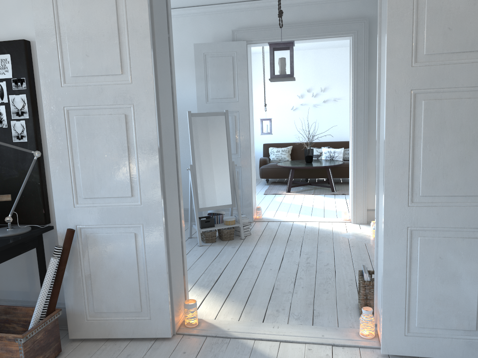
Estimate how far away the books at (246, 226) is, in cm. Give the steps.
Edges: (235, 228), (250, 224)
Actual size ≈ 19.0 cm
Apparent size = √((250 − 235)² + (228 − 224)²) = 16 px
Focal length ≈ 410 px
Depth = focal length × actual size ÷ apparent size = 410 × 19.0 ÷ 16 = 486.9 cm
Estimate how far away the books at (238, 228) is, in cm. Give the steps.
Edges: (234, 228), (250, 228)
Actual size ≈ 19.1 cm
Apparent size = 250 − 234 = 16 px
Depth = focal length × actual size ÷ apparent size = 410 × 19.1 ÷ 16 = 489.4 cm
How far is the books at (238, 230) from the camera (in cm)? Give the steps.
Edges: (234, 229), (250, 229)
Actual size ≈ 19.8 cm
Apparent size = 250 − 234 = 16 px
Depth = focal length × actual size ÷ apparent size = 410 × 19.8 ÷ 16 = 507.4 cm
